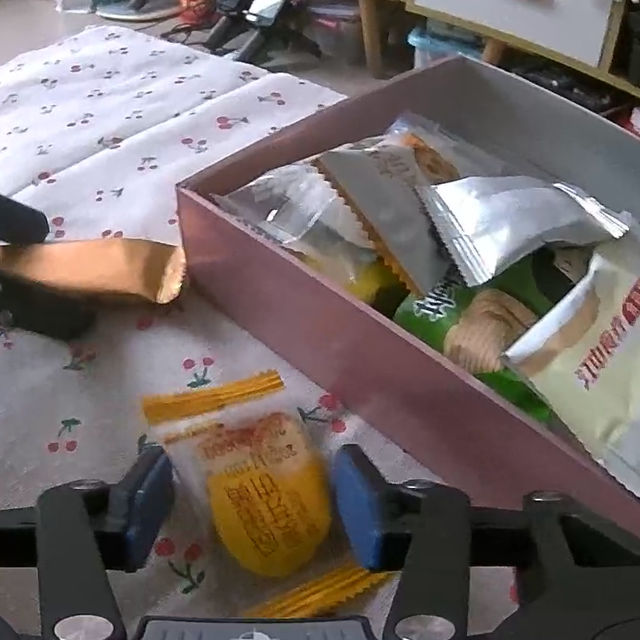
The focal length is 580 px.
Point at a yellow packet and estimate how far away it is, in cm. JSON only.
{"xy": [239, 444], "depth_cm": 15.0}
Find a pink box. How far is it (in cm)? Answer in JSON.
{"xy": [443, 416], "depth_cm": 14.8}
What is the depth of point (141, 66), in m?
0.38
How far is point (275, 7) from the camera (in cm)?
108.2
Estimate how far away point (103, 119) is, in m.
0.32
